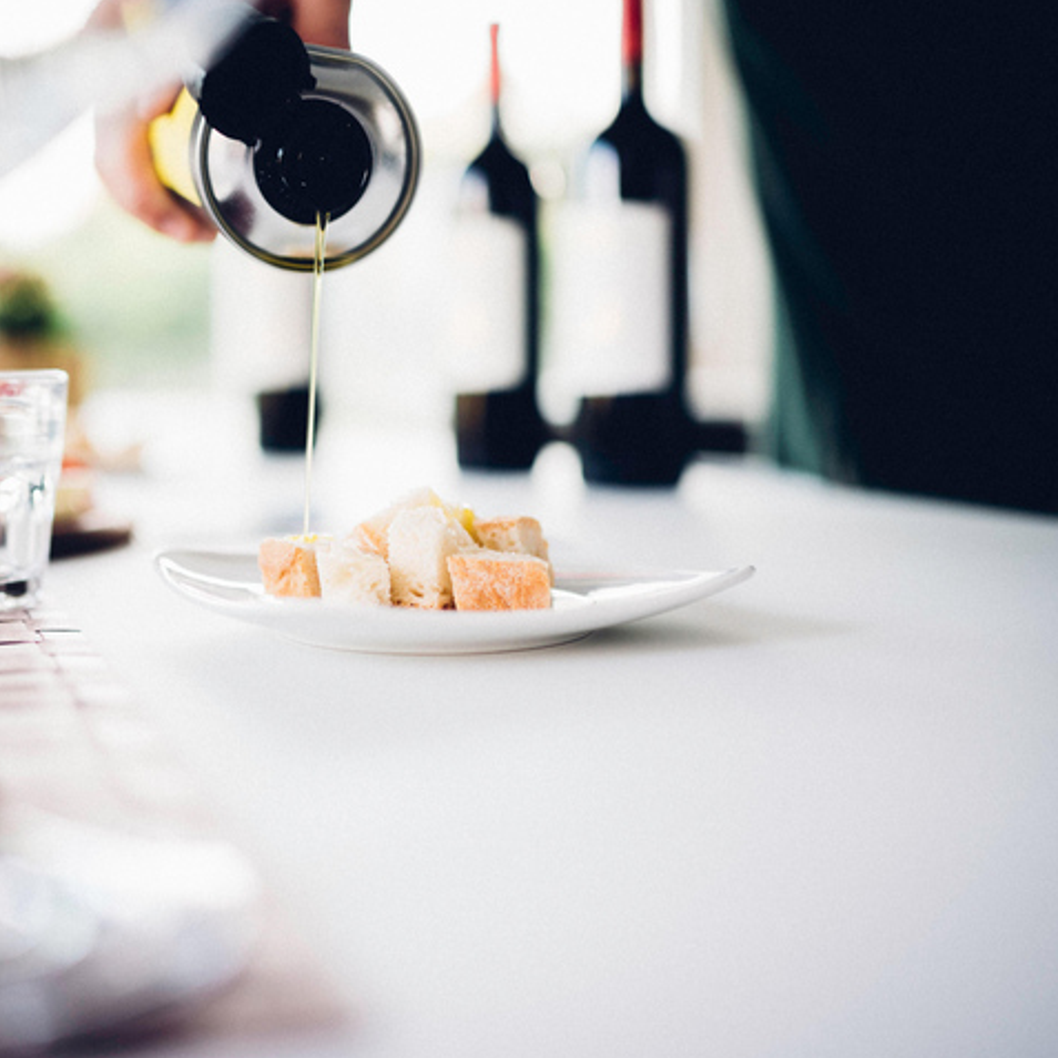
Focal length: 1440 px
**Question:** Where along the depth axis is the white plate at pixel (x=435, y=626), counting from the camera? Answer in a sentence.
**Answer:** The estimated depth of the white plate at pixel (x=435, y=626) from the camera is 45.5 centimetres.

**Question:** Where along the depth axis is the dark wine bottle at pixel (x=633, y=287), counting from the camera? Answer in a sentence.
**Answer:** The estimated depth of the dark wine bottle at pixel (x=633, y=287) from the camera is 91.5 centimetres.

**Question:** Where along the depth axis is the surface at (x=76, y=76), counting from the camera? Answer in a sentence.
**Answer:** The estimated depth of the surface at (x=76, y=76) from the camera is 33.9 centimetres.

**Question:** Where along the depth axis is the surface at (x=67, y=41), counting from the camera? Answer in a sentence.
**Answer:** The estimated depth of the surface at (x=67, y=41) from the camera is 33.8 centimetres.

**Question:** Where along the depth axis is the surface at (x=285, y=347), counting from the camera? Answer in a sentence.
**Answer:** The estimated depth of the surface at (x=285, y=347) from the camera is 108.8 centimetres.

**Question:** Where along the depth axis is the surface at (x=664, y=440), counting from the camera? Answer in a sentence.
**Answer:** The estimated depth of the surface at (x=664, y=440) from the camera is 102.2 centimetres.

